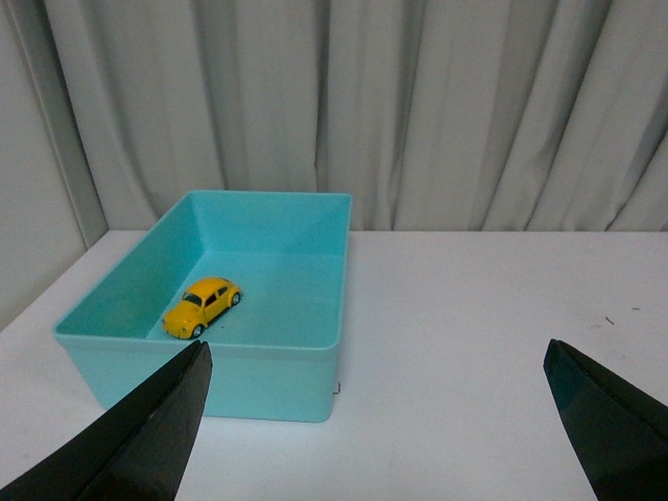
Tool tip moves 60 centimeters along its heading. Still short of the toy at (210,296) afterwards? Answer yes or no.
No.
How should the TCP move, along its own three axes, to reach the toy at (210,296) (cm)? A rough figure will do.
15 centimeters left, 21 centimeters down, 31 centimeters forward.
